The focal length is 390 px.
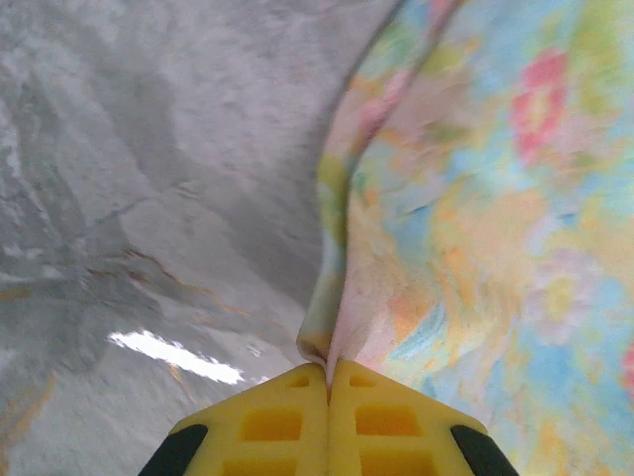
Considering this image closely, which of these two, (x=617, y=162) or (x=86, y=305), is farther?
(x=617, y=162)

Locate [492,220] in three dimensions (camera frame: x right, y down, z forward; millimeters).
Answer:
(69, -7, 157)

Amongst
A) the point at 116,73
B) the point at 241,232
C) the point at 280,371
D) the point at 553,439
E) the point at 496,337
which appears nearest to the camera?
the point at 116,73

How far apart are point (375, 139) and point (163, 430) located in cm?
11.5

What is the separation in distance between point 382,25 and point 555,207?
0.11 meters

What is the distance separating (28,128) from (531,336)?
0.21 metres

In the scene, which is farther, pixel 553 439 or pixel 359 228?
pixel 553 439

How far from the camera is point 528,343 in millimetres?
186

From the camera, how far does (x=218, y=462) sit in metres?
0.06

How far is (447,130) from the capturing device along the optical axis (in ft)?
0.45

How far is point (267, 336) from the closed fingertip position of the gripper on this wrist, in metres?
0.04

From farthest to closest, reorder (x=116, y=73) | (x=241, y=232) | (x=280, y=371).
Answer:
(x=280, y=371) → (x=241, y=232) → (x=116, y=73)

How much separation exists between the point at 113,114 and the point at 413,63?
92 millimetres

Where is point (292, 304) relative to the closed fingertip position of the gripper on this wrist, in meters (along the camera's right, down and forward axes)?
(-0.011, -0.013, 0.038)

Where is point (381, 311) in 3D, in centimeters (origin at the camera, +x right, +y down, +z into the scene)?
(2.0, 2.5, 13.1)

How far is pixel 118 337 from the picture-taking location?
10.8cm

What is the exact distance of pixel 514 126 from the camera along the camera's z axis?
152mm

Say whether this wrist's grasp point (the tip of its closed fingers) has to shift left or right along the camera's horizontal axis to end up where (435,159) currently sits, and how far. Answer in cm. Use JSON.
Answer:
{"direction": "right", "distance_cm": 3.9}

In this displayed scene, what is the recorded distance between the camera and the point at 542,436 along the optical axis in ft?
0.67

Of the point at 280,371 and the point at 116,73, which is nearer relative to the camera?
the point at 116,73

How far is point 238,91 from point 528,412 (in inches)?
7.97

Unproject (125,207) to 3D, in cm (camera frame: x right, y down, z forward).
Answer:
(-5.1, -0.8, 10.0)

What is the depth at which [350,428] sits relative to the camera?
2.44 inches

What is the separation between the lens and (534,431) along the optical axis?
20.1 cm

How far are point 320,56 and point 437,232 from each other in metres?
0.07

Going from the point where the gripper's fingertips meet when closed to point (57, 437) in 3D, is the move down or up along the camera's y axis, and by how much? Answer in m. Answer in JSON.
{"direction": "down", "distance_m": 0.021}

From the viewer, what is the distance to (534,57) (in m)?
0.15
